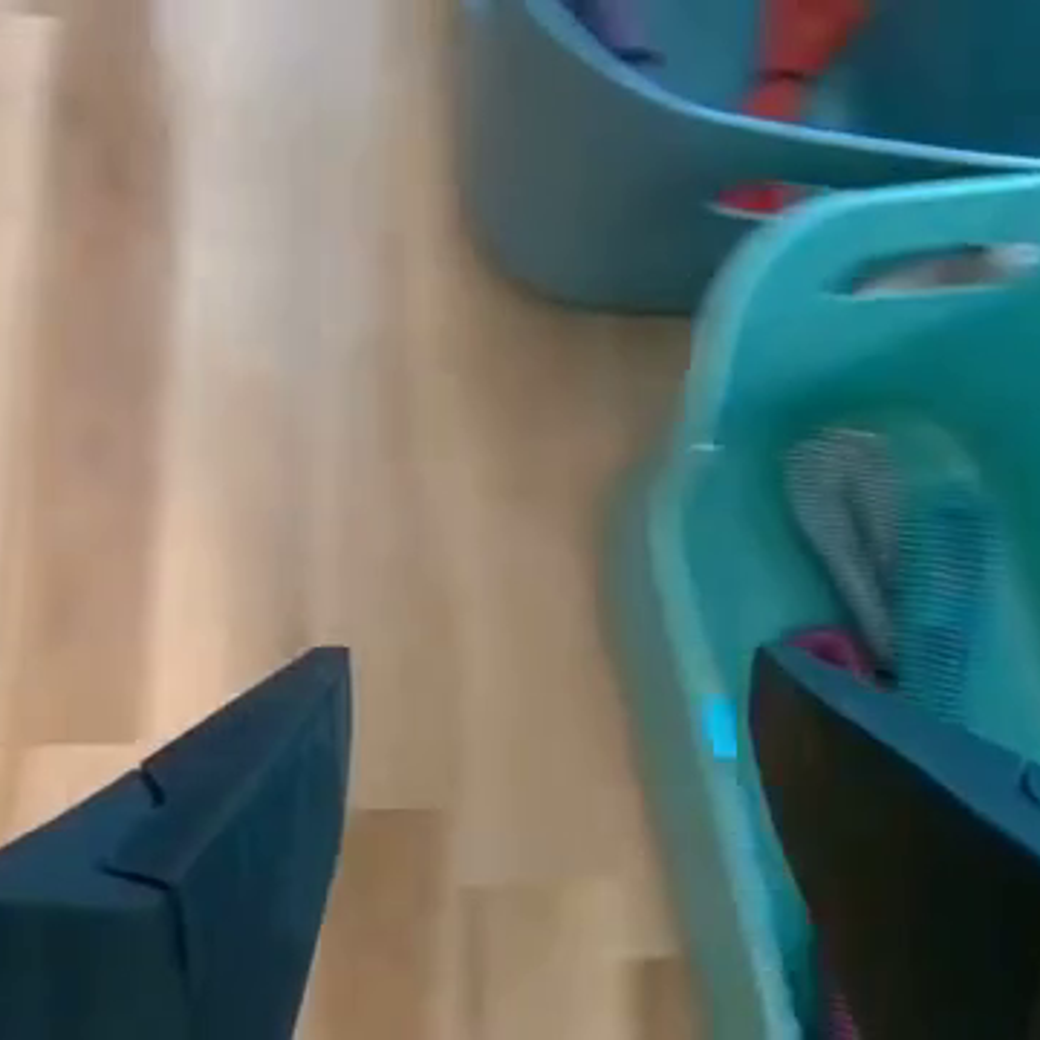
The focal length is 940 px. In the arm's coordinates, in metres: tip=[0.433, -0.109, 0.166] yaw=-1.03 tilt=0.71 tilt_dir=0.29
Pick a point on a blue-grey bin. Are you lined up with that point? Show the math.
Blue-grey bin: at (983, 85)
Spot straight below the gripper: (385, 773)
Offset right in the image ≈ 0.182 m
Offset up in the image ≈ 0.219 m
Image right, in the arm's axes = (cos(yaw), sin(yaw)) = (cos(-1.03), sin(-1.03)) = (0.515, -0.857)
Image up, in the arm's axes = (-sin(yaw), cos(yaw)) = (0.857, 0.515)
Move = offset right × image right + offset up × image up = 0.182 × (0.515, -0.857) + 0.219 × (0.857, 0.515) = (0.281, -0.043) m
Target = tip + move = (0.433, -0.109) + (0.281, -0.043) = (0.714, -0.152) m
Distance to move = √(0.281² + (-0.043)²) = 0.284 m
Lined up (within 0.02 m)? 0.284 ≥ 0.02, so no
